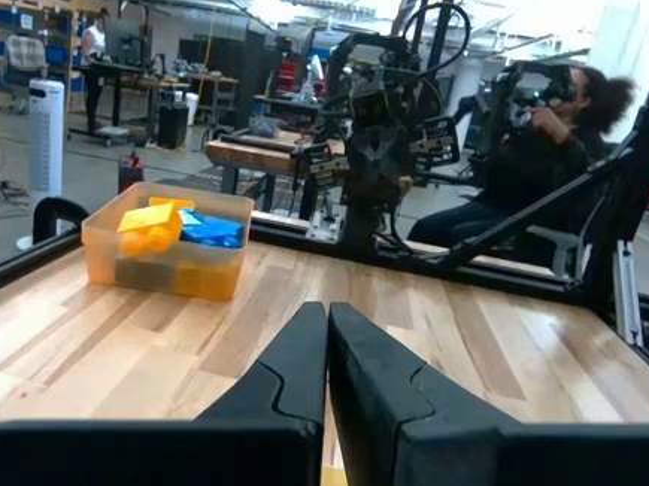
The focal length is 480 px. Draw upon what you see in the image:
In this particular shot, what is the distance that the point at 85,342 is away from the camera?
1.377 ft

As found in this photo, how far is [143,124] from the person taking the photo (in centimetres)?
523.6

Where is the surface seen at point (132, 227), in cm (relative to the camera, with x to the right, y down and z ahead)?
(-21.7, -1.8, 52.8)

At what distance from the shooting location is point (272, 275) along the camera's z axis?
2.143ft

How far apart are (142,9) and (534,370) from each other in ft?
17.553

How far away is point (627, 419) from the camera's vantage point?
0.476 metres

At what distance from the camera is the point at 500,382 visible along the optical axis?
499mm

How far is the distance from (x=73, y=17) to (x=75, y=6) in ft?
0.328

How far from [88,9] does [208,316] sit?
535.9cm

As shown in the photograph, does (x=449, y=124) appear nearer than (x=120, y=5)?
Yes

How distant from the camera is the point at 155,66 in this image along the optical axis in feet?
16.128

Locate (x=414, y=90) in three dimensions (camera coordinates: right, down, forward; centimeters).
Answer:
(11.4, -19.8, 63.5)

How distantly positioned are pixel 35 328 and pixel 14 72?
5.236 metres

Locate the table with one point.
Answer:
[312,294]

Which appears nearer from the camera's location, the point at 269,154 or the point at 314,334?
the point at 314,334

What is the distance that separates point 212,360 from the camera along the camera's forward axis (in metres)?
0.436

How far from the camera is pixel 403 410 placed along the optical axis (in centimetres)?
6.2

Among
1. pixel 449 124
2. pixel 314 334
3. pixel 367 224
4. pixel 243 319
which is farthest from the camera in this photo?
pixel 367 224
